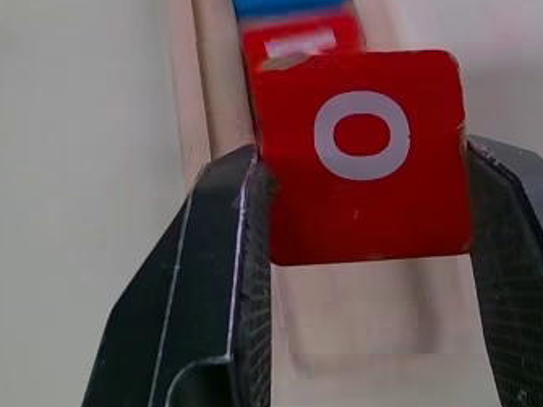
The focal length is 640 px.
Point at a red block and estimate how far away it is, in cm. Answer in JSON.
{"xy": [363, 143], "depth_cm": 9.8}
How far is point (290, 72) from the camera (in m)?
0.099
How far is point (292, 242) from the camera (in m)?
0.098
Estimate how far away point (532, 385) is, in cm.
6.9
